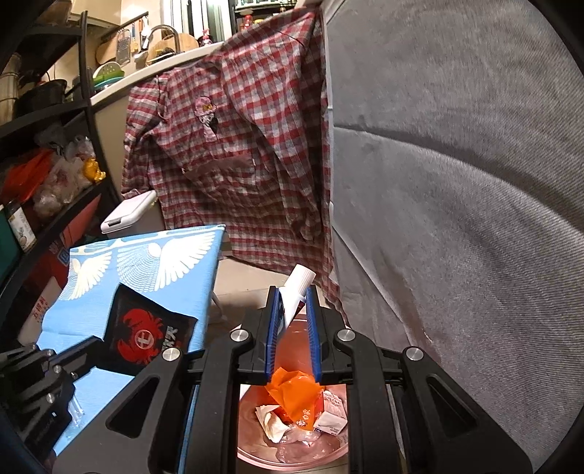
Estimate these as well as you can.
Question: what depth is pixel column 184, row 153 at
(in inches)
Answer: It's about 26.3 inches away.

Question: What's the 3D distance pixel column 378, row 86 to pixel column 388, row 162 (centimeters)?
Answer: Roughly 8.4 centimeters in a straight line.

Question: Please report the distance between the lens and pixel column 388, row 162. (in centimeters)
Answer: The depth is 20.6 centimeters.

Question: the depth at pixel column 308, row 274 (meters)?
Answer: Maybe 0.131 meters.

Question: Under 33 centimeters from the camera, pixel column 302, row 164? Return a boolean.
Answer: False

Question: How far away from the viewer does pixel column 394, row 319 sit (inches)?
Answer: Close to 9.5 inches.

